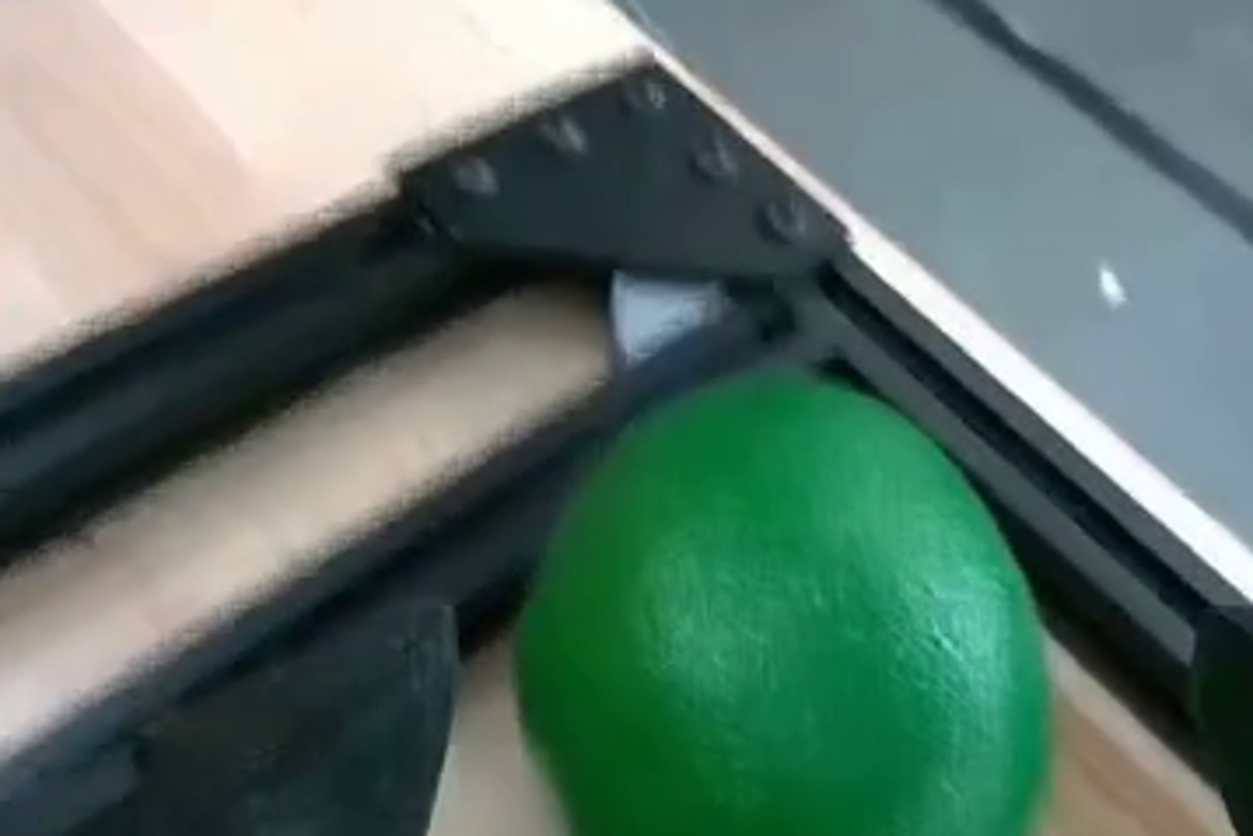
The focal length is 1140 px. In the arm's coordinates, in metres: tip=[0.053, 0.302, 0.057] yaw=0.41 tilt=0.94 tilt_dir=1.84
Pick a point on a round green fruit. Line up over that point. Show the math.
Round green fruit: pixel (792, 711)
Where the gripper would land: (813, 714)
Gap right in the picture ≈ -0.002 m
Gap up in the picture ≈ 0.000 m
Picture right, in the arm's axes = (cos(yaw), sin(yaw)) = (cos(0.41), sin(0.41)) = (0.917, 0.399)
Picture up, in the arm's axes = (-sin(yaw), cos(yaw)) = (-0.399, 0.917)
Move = gap right * picture right + gap up * picture up = -0.002 * (0.917, 0.399) + 0.000 * (-0.399, 0.917) = (-0.002, -0.001) m
Goal = tip + move = (0.053, 0.302) + (-0.002, -0.001) = (0.051, 0.301) m
Length of the move = sqrt((-0.002)^2 + (-0.001)^2) = 0.002 m
Already lined up (within 0.02 m)? 0.002 < 0.02, so yes
